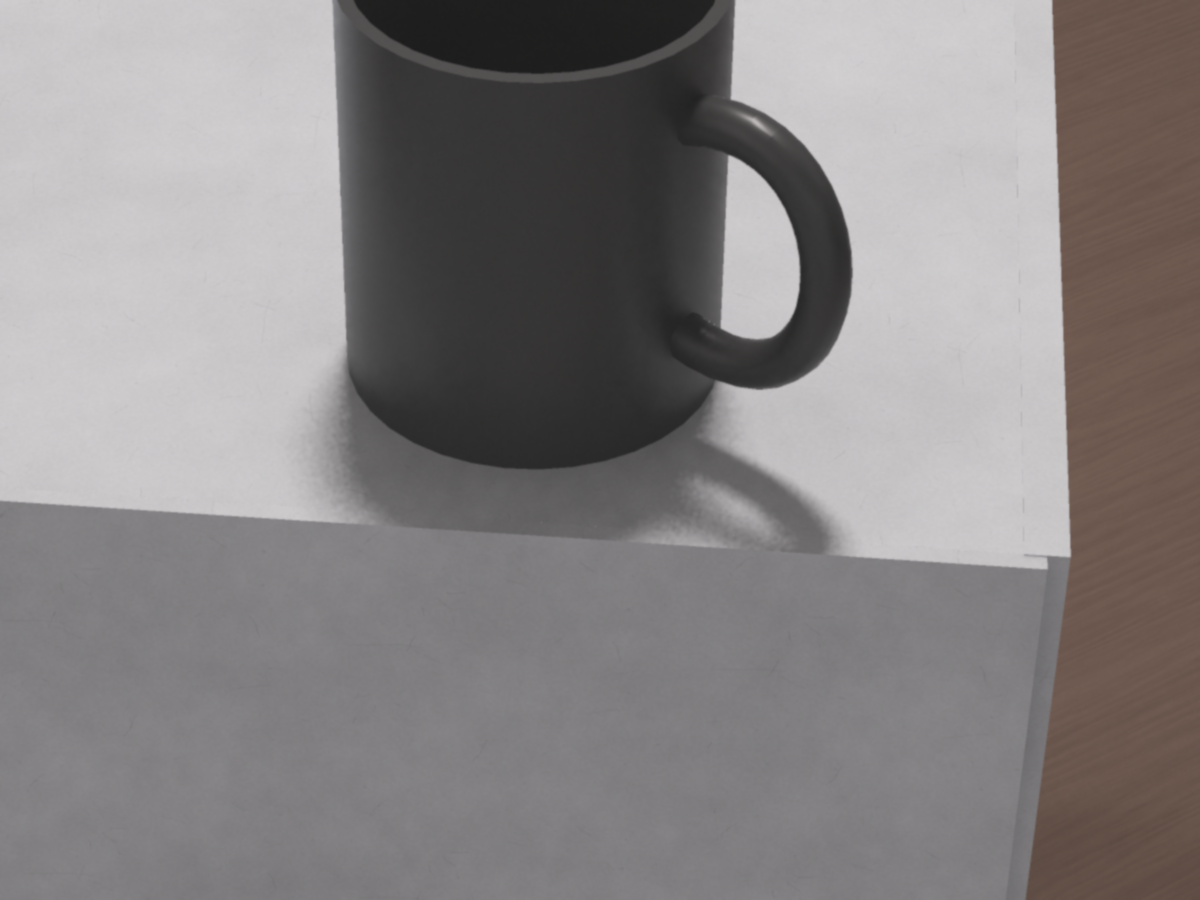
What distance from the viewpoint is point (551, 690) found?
68.8 centimetres

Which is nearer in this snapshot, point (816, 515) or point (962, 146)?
point (816, 515)

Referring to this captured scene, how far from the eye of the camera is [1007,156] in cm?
76.7

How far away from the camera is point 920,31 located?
2.649ft

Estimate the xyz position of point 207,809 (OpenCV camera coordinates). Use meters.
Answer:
(-0.082, 0.075, 0.717)

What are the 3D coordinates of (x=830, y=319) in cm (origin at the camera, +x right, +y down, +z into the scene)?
(4.3, -2.5, 64.4)

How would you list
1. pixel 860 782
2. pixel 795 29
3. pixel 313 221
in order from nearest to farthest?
pixel 860 782 → pixel 313 221 → pixel 795 29

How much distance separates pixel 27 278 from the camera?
2.381 feet

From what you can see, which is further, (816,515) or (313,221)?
(313,221)

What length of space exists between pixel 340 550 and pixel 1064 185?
0.898 metres

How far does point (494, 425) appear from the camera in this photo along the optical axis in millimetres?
672

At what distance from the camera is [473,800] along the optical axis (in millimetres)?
709

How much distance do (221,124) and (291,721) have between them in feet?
0.493

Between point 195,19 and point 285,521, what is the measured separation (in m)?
0.186

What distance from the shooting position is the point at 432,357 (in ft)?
2.189

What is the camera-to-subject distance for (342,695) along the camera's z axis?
0.693m

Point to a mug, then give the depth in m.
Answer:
(558, 223), 0.641 m

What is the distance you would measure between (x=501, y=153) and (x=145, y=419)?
10.5cm
